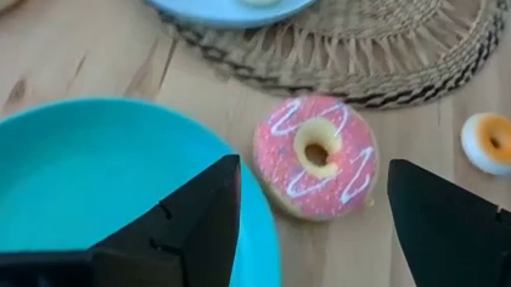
The fingertips would draw even with the pink-frosted donut @ 315,155 after a forward move of 14.6 cm.
Getting the TCP in line with the green plate @ 74,187 takes 13.7 cm to the left and 7.1 cm down.
Along the tool axis, the green plate @ 74,187 sits beyond the tool tip by 10.9 cm.
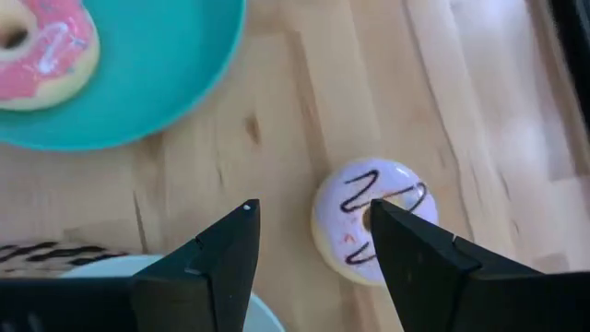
The fingertips would draw even with the lilac donut @ 341,217 after a forward move of 6.4 cm.
Getting the TCP in line with the lilac donut @ 341,217 takes 1.9 cm to the right and 3.9 cm down.
